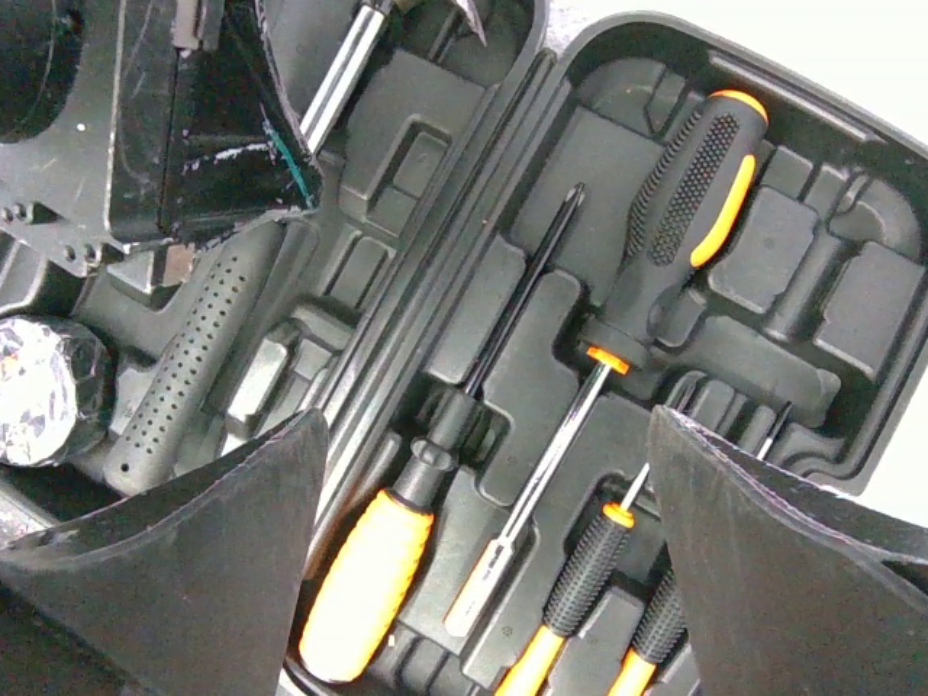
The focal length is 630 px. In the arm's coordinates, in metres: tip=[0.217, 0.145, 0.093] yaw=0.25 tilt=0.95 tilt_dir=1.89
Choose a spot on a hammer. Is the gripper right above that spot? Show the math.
Hammer: pixel (355, 47)
Where the gripper would land: (506, 412)
Offset right in the image ≈ -0.050 m
Offset up in the image ≈ 0.124 m
Image right, in the arm's axes = (cos(yaw), sin(yaw)) = (cos(0.25), sin(0.25)) = (0.969, 0.247)
Image up, in the arm's axes = (-sin(yaw), cos(yaw)) = (-0.247, 0.969)
Move = offset right × image right + offset up × image up = -0.050 × (0.969, 0.247) + 0.124 × (-0.247, 0.969) = (-0.079, 0.108) m
New position = tip + move = (0.217, 0.145) + (-0.079, 0.108) = (0.138, 0.253) m
Length of the move = √((-0.079)² + 0.108²) = 0.134 m
Lined up (within 0.02 m)? 0.134 ≥ 0.02, so no
